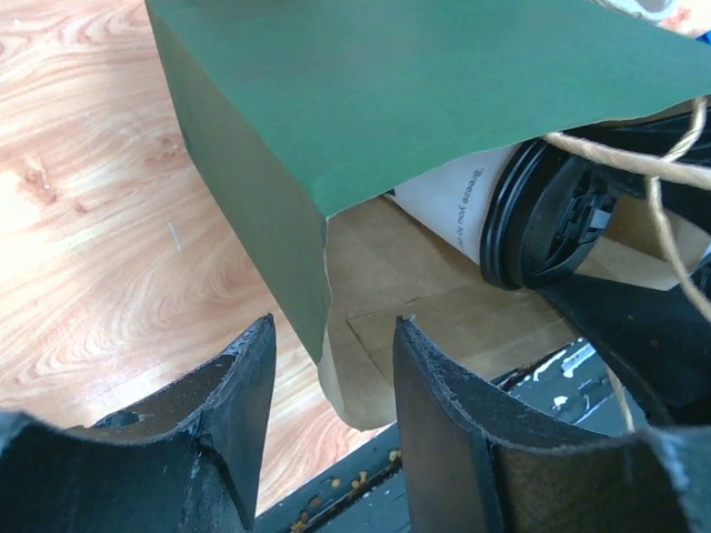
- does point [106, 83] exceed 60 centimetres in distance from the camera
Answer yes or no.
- no
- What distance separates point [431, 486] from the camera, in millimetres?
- Looks like 89 millimetres.
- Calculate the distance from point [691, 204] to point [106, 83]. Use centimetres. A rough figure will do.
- Somewhere around 37 centimetres.
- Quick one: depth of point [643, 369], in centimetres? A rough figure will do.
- Roughly 21 centimetres.
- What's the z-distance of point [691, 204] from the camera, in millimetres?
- Depth: 158 millimetres.
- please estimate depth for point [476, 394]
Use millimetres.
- I'd say 90 millimetres.
